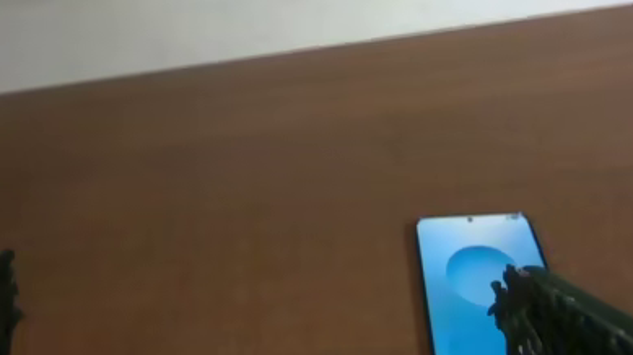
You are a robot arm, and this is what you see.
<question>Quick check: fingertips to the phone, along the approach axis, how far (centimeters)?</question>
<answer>20.0 centimeters</answer>
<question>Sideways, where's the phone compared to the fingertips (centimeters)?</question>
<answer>13.6 centimeters right</answer>
